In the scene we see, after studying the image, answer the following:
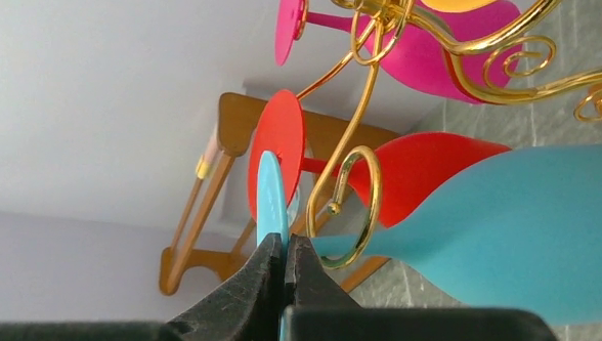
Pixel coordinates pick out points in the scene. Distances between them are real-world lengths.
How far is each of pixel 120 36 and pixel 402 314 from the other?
1.971 feet

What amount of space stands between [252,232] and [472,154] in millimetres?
684

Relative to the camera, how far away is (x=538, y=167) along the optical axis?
17.4 centimetres

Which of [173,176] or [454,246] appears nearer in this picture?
[454,246]

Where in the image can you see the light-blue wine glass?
[571, 235]

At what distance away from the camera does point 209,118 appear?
2.302 feet

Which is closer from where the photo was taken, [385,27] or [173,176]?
[385,27]

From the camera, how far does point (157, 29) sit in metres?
0.55

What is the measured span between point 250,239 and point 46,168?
40.2cm

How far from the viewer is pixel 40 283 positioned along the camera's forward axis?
896 mm

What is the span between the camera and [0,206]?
3.019ft

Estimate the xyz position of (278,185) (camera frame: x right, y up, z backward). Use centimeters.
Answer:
(-0.8, -0.6, -16.5)

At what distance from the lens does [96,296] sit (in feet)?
3.03

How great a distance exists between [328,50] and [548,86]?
1.137 feet

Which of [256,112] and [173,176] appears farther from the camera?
[173,176]

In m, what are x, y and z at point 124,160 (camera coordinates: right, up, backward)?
(-0.314, 0.018, -0.794)

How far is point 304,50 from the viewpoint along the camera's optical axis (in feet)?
1.91

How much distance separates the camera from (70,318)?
2.907 ft
